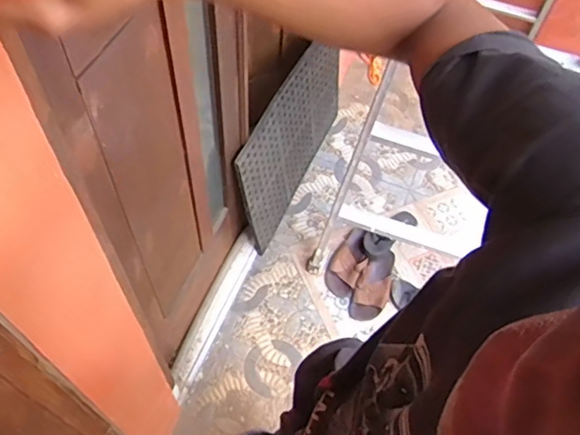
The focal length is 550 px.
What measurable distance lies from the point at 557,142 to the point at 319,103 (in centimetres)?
162.3

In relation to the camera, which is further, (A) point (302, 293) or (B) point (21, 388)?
(A) point (302, 293)

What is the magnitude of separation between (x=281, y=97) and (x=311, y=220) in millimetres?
505

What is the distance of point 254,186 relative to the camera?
1.583 m

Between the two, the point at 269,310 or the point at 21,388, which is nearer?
the point at 21,388

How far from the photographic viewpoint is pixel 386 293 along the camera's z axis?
5.725 feet

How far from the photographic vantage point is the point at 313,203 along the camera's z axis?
6.419 ft

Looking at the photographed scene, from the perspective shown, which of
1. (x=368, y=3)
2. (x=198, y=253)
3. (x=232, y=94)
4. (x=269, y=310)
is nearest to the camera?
(x=368, y=3)

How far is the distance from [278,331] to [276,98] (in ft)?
2.310

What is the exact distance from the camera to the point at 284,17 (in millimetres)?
366

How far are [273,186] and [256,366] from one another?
21.64 inches

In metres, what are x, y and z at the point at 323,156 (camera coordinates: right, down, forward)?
(0.125, -0.228, 2.045)

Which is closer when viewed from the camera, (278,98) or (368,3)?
(368,3)

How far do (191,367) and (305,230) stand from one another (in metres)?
0.608

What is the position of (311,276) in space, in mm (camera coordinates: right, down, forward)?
(70, 194, 1778)

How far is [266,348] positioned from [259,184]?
498 millimetres

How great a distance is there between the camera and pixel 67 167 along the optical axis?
610mm

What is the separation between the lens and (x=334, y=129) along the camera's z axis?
6.947ft

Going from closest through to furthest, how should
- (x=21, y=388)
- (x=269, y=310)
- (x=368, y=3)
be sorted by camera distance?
(x=368, y=3)
(x=21, y=388)
(x=269, y=310)

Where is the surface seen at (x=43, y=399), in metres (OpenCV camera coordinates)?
(-0.352, 0.260, 0.780)

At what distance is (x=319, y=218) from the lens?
1.941 meters

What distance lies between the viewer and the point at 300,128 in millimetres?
1816

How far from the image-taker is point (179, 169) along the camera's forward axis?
120.5cm
